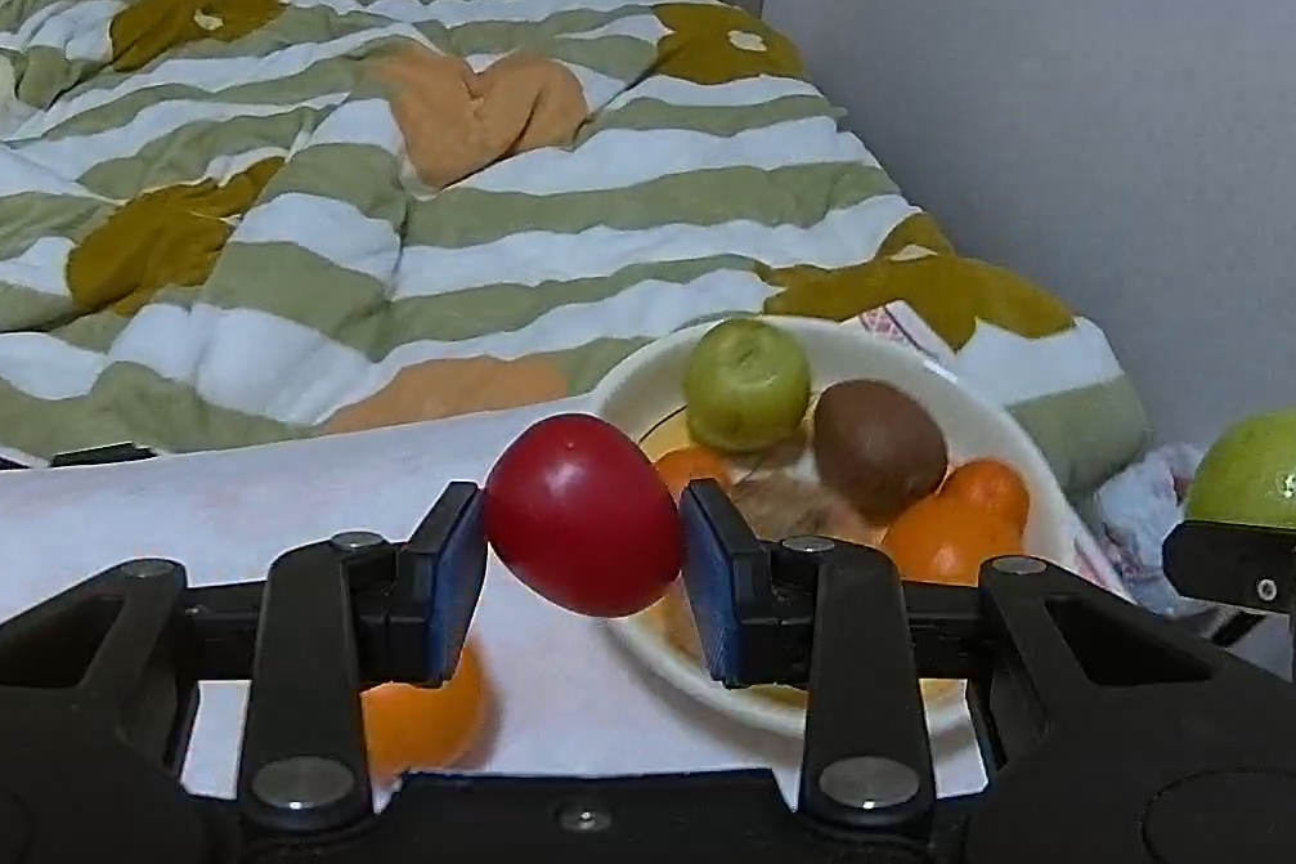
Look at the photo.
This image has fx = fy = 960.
Question: To grasp the red cherry tomato, what opening width is needed?
Answer: Approximately 33 mm.

Question: Can you tell me whether the red cherry tomato or the orange at pixel (411, 724) is closer to the camera?
Answer: That's the red cherry tomato.

Question: What depth does the camera see the cloth at pixel (83, 207) at?
Answer: Close to 755 mm.

